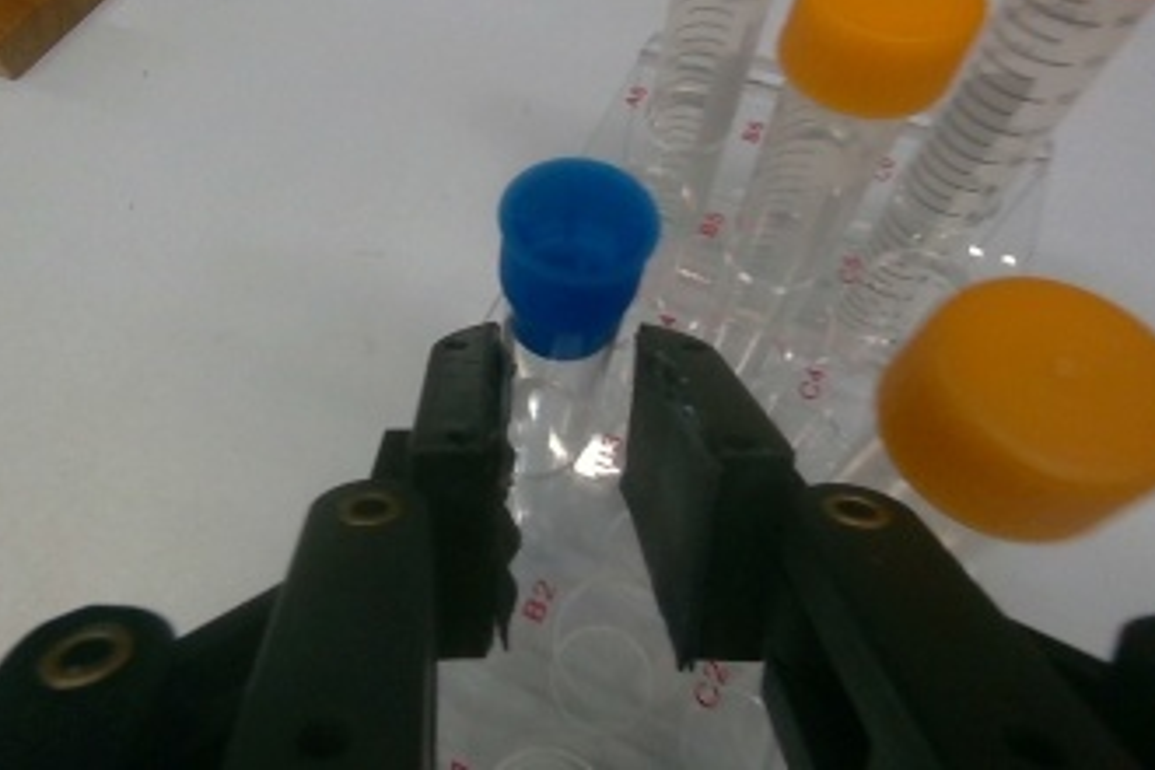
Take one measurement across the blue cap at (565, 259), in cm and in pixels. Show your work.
Actual span ≈ 1.2 cm
Opposite edges: (502, 259), (645, 259)
Span in pixels = 645 - 502 = 143 px
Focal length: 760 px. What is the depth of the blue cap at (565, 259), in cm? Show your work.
Distance from the camera = focal length · actual span / span in pixels = 760 · 1.2 / 143 = 6.4 cm
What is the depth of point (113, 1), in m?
0.293
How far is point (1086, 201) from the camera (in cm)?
22.1
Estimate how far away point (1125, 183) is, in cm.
22.3
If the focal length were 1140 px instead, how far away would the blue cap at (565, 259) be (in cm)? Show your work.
Distance from the camera = focal length · actual span / span in pixels = 1140 · 1.2 / 143 = 9.6 cm
